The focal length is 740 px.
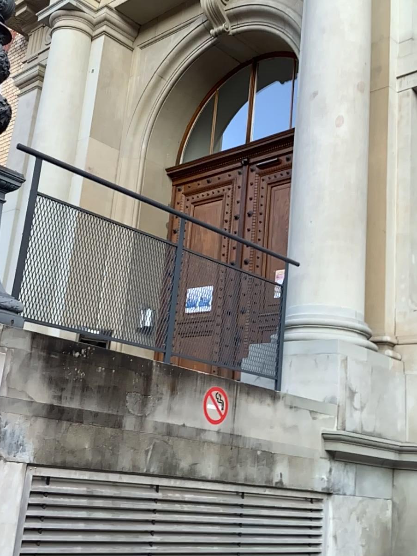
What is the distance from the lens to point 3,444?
3067mm

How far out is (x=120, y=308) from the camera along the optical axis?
421cm

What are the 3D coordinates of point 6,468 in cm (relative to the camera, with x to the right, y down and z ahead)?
(-83, 78, 307)

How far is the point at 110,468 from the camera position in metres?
3.50

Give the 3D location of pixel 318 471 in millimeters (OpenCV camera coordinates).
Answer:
(679, 1198, 4641)

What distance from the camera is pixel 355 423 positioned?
506cm

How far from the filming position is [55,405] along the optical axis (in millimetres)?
3275

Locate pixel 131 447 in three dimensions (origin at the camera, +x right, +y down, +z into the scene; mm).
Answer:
(-373, 815, 3599)

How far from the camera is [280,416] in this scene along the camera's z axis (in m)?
4.41

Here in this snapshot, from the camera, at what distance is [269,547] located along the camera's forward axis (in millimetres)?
4268

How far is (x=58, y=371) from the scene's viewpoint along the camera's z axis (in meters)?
3.29

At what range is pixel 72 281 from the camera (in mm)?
3924
